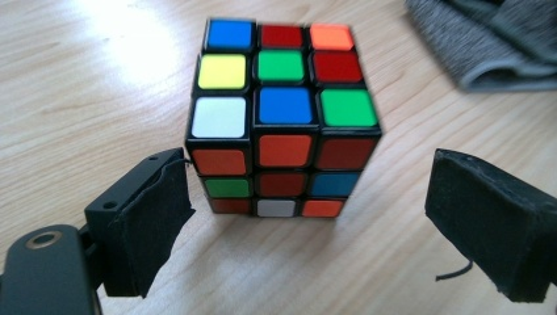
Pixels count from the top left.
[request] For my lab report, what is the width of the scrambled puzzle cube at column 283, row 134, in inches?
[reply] About 2.1 in.
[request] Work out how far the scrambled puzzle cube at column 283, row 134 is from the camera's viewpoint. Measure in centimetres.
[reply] Depth: 8.2 cm.
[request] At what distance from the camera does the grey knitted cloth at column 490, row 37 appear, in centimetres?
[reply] Its depth is about 17.6 cm.
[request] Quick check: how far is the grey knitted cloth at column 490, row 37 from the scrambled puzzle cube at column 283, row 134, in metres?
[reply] Close to 0.175 m.
